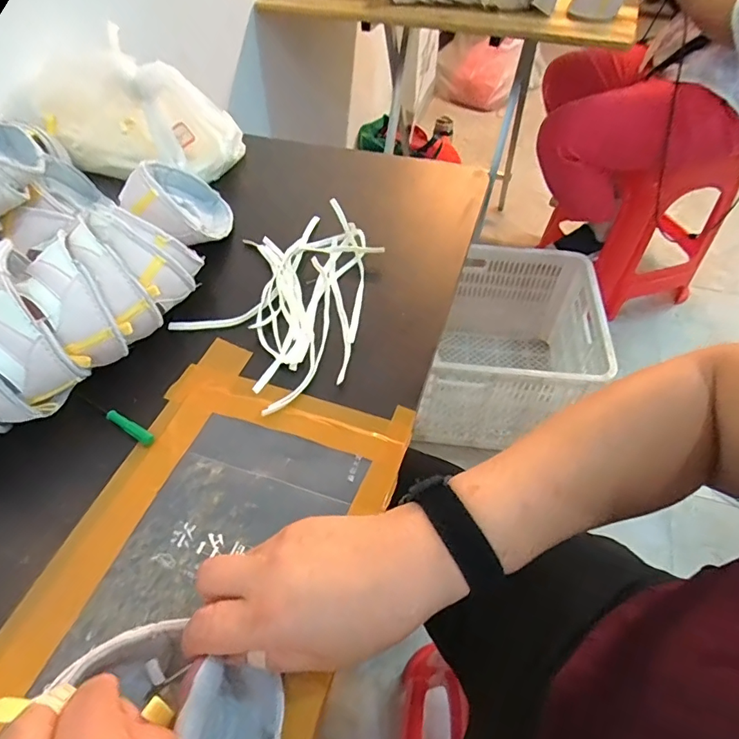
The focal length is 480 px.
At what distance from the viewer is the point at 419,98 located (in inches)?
95.16

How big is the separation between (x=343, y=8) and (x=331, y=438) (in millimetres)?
1186

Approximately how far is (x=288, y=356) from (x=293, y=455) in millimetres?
101

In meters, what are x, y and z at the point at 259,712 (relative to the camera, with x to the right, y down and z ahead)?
(-0.061, 0.192, 0.262)

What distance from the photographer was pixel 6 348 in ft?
1.133

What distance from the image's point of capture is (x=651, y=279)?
4.971ft

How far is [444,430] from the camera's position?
124.4 centimetres

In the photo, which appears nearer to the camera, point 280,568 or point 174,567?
point 280,568

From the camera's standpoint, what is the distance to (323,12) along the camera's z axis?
1.185 m

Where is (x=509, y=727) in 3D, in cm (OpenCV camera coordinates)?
(12.8, 32.8, 43.1)

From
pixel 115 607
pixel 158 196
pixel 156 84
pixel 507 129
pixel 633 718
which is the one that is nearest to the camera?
pixel 633 718

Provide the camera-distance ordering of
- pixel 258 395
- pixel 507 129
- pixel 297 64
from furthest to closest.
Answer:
pixel 507 129, pixel 297 64, pixel 258 395

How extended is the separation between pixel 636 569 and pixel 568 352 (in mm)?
863

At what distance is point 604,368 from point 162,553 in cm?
96.3

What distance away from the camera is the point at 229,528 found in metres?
0.334

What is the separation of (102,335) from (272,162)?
0.425 metres

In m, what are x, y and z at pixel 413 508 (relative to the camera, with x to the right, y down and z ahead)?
(0.026, 0.080, 0.273)

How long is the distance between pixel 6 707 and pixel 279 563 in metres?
0.173

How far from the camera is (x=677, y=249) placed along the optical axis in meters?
1.528

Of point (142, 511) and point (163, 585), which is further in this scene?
point (142, 511)

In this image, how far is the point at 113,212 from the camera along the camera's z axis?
0.424 metres

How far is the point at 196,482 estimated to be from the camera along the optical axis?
14.04 inches
